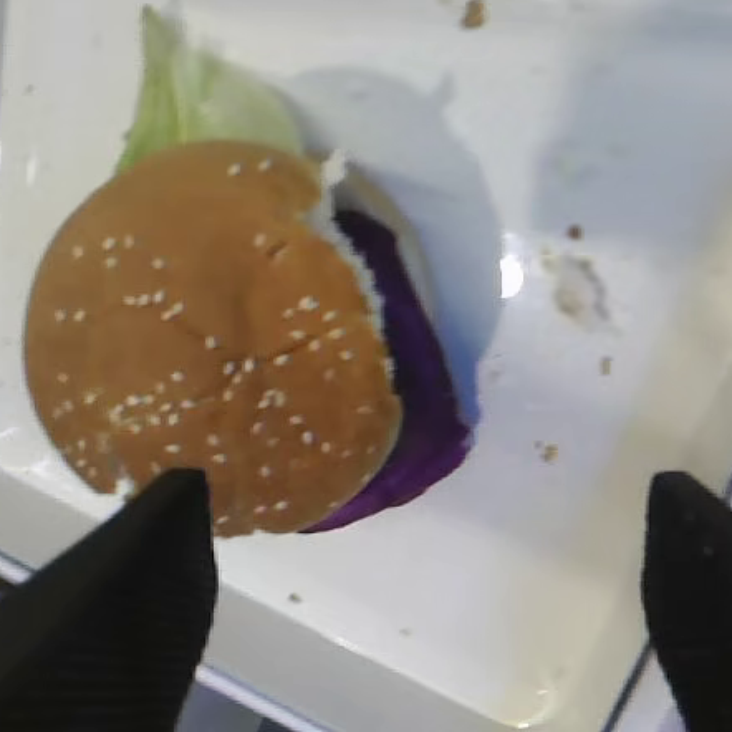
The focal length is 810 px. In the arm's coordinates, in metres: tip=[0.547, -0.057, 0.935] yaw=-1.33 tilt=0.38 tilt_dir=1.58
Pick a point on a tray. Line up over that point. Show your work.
Tray: pixel (471, 608)
Where the gripper would land: (569, 327)
Offset right in the picture ≈ -0.025 m
Offset up in the picture ≈ -0.095 m
Picture right, in the arm's axes = (cos(yaw), sin(yaw)) = (cos(-1.33), sin(-1.33)) = (0.238, -0.971)
Picture up, in the arm's axes = (-sin(yaw), cos(yaw)) = (0.971, 0.238)
Move = offset right · picture right + offset up · picture up = -0.025 · (0.238, -0.971) + (-0.095) · (0.971, 0.238) = (-0.098, 0.002) m
Goal = tip + move = (0.547, -0.057) + (-0.098, 0.002) = (0.449, -0.055) m
Length of the move = √((-0.098)² + 0.002²) = 0.098 m
Lined up before moving (within 0.02 m)? 0.098 ≥ 0.02, so no
